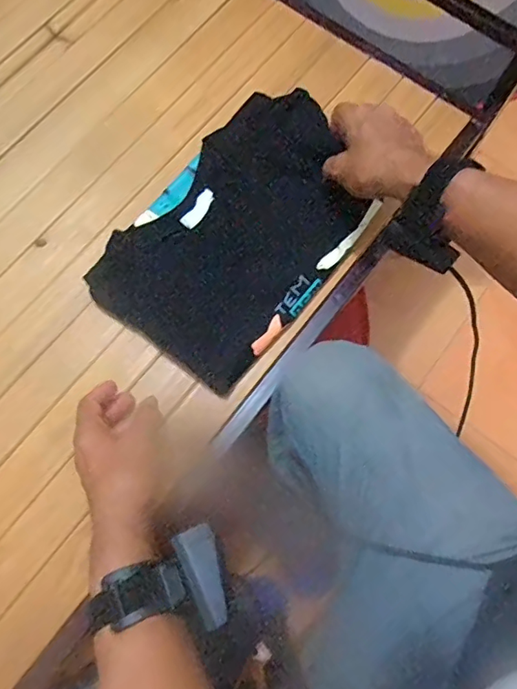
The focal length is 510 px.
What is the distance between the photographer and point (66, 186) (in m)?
0.58

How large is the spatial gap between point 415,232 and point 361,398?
166mm

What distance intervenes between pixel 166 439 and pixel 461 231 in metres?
0.31

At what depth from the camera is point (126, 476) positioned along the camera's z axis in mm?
398

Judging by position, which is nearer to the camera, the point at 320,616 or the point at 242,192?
the point at 320,616

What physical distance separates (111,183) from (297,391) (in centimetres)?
32.6

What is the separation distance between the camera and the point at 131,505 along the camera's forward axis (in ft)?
1.24

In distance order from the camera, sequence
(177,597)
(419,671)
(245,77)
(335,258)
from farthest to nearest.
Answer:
(245,77), (335,258), (419,671), (177,597)

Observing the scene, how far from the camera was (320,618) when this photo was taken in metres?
0.44

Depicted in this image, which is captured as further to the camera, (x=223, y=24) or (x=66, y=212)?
(x=223, y=24)

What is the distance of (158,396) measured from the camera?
0.52 metres

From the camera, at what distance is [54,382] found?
0.54 m

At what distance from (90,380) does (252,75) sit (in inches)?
16.39

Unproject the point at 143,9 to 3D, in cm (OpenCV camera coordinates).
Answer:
(-15.8, -46.0, 70.5)

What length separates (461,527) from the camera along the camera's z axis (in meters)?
0.44

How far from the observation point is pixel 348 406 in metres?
0.47

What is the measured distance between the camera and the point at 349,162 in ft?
1.61

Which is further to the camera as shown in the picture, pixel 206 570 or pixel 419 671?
pixel 419 671

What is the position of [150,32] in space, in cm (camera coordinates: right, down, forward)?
(-14.6, -41.9, 69.0)

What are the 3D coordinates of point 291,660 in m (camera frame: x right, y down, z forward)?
(0.027, 0.258, 0.419)

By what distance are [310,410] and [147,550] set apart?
18.8 cm

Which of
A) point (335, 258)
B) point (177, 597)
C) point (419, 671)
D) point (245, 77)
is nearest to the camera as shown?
point (177, 597)

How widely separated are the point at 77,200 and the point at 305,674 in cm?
52.2
